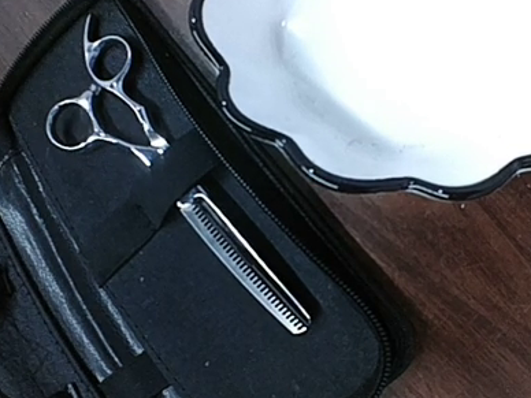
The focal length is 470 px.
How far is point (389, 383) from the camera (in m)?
0.161
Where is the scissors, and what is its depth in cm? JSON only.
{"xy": [147, 153], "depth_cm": 17.4}
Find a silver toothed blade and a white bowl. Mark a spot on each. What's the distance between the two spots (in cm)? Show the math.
Silver toothed blade: pixel (197, 208), depth ≈ 16.8 cm
White bowl: pixel (420, 34), depth ≈ 15.8 cm
Difference across the image ≈ 10.3 cm
Depth difference = 16.8 − 15.8 = 1.0 cm
Straight-line distance = √(difference across the image² + depth difference²) = √(10.3² + 1.0²) = 10.3 cm
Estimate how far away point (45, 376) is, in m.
0.170
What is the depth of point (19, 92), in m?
0.196
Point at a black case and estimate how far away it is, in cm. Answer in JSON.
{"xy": [30, 257], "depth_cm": 18.4}
